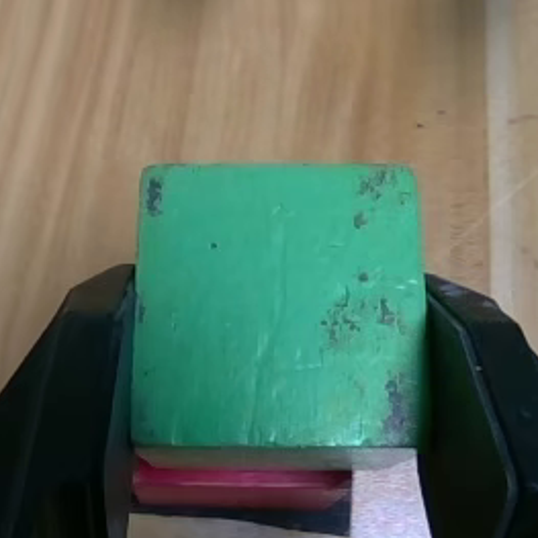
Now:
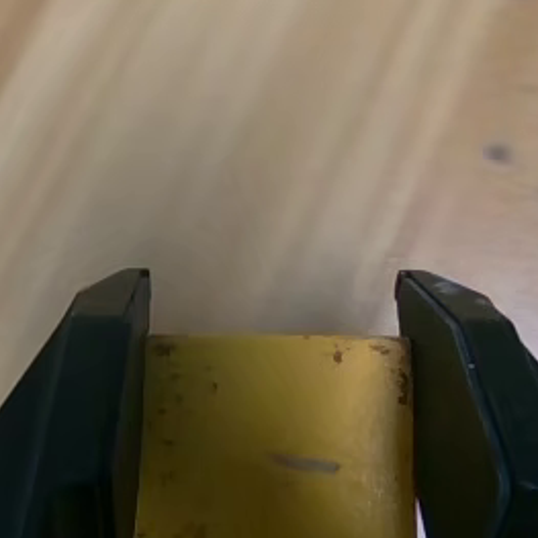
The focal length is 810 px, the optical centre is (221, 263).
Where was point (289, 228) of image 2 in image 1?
out of view
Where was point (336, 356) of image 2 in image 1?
moved
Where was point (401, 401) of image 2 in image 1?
moved
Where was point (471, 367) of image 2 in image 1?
on the gripper
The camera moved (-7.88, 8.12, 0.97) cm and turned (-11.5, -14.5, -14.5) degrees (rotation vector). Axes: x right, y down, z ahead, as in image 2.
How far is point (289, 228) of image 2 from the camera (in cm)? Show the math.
In image 1: out of view, so can't triangulate
Depth by eye ≈ 17.5 cm
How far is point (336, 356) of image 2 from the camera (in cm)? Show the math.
In image 1: it moved, so can't triangulate
Depth by eye ≈ 10.8 cm
